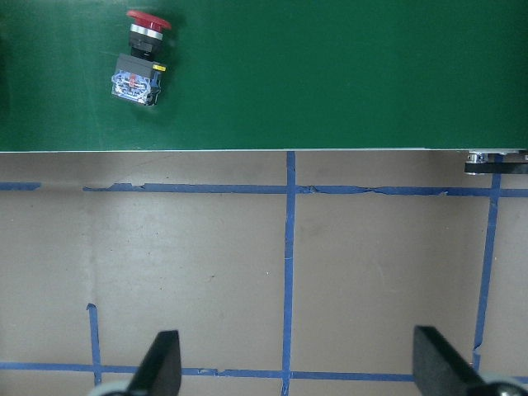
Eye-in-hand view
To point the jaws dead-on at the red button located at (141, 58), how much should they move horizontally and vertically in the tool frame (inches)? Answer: left 5 and up 7
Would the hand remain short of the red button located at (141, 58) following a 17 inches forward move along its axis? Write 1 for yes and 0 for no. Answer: 0
